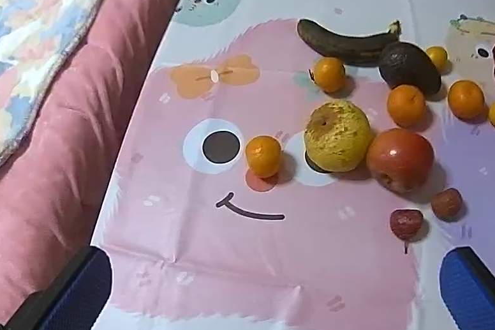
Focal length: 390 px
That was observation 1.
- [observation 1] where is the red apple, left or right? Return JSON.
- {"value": "right"}
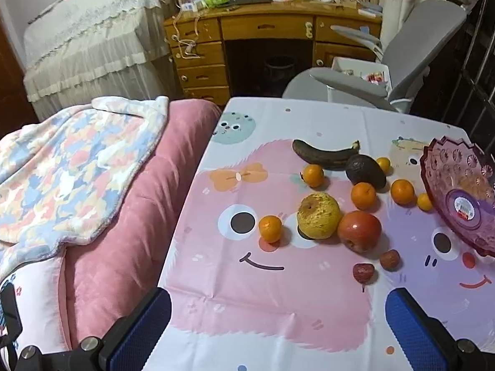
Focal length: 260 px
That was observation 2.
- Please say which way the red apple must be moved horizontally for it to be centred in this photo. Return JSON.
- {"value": "left"}
